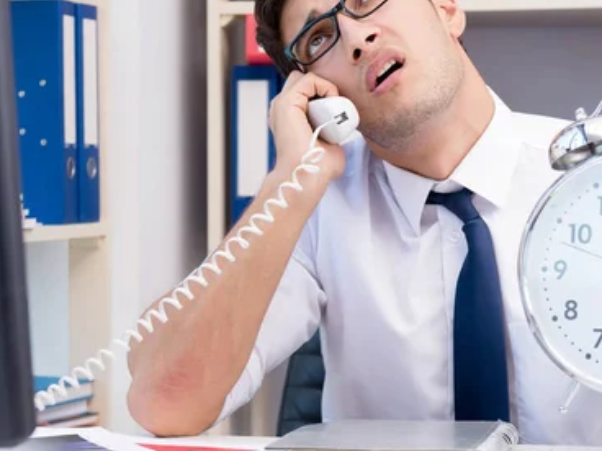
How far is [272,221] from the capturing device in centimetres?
169

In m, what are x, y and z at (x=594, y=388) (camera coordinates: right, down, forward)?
(0.30, 0.17, 1.22)

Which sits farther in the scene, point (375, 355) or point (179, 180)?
point (179, 180)

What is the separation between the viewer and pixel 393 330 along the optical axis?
5.95 feet

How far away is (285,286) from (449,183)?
0.99 feet

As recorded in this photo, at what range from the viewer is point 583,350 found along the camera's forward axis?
4.08 ft

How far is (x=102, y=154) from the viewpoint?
2415 millimetres

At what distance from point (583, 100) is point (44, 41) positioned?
1.27 metres

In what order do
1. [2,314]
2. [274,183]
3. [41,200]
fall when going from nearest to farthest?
[2,314]
[274,183]
[41,200]

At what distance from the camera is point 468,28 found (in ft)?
9.26

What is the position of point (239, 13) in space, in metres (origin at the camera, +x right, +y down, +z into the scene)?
(-0.13, -0.46, 2.63)

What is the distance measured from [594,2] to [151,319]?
4.05ft

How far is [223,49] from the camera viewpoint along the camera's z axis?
267 centimetres

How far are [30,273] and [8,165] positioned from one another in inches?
60.7

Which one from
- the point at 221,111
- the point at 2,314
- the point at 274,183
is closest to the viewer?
the point at 2,314

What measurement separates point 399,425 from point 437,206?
483mm

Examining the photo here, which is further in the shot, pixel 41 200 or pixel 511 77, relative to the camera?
pixel 511 77

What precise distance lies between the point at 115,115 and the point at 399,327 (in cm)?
88

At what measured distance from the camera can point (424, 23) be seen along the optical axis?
1.92 meters

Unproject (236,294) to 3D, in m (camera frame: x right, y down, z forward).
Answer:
(-0.09, 0.10, 1.69)

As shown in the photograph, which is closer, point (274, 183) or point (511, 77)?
point (274, 183)

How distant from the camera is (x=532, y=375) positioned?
5.68ft

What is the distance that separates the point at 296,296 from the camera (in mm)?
1889
